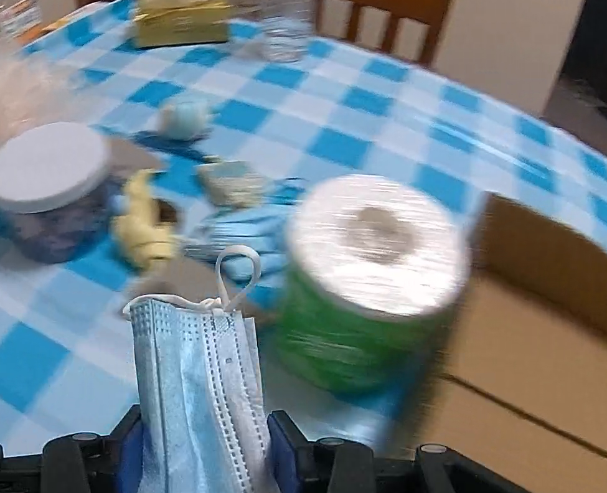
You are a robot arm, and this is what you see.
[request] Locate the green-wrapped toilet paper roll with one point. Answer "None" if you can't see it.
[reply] (363,289)
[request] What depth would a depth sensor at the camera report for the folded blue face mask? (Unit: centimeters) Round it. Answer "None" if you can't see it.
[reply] 12cm.
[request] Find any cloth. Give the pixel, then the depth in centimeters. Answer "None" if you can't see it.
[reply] (245,233), 33cm
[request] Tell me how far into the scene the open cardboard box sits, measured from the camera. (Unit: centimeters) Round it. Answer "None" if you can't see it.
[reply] 33cm.
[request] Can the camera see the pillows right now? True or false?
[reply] False.
